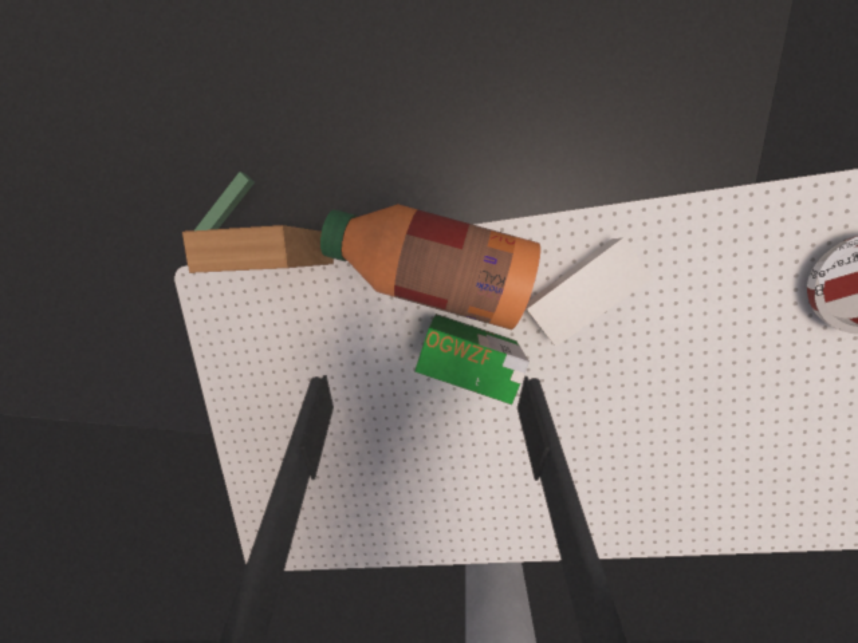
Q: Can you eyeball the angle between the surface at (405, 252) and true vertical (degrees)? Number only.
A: 86
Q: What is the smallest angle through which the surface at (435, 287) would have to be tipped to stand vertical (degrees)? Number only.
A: 63
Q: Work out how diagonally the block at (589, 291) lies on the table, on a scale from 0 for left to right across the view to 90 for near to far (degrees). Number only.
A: 39
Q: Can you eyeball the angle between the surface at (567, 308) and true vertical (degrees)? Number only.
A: 90
